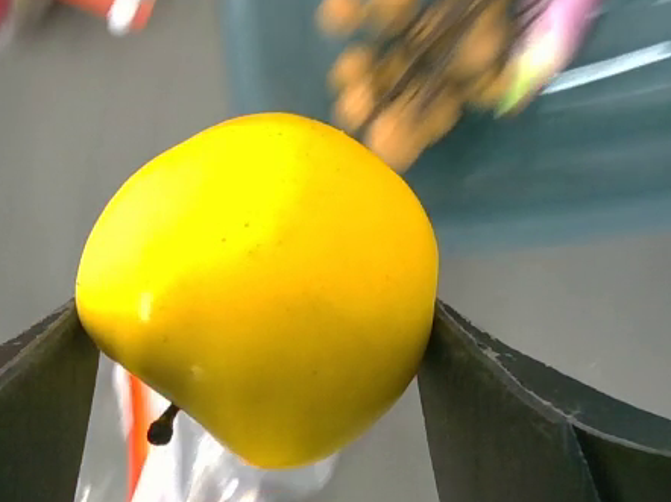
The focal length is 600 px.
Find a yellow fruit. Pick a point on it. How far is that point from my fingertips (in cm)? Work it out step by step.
Where the fingertips would meet: pixel (259, 308), depth ≈ 14.9 cm
Yellow fruit: pixel (260, 252), depth ≈ 10.7 cm
Ahead = object depth - fingertip depth = 10.7 - 14.9 = -4.2 cm
Right of the fingertips ≈ 0.1 cm
Down from the fingertips ≈ -1.6 cm
Straight-line distance = √(ahead² + right² + down²) = √((-4.2)² + 0.1² + (-1.6)²) = 4.5 cm
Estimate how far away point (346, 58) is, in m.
0.340
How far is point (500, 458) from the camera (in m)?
0.093
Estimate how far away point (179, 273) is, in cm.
10.6
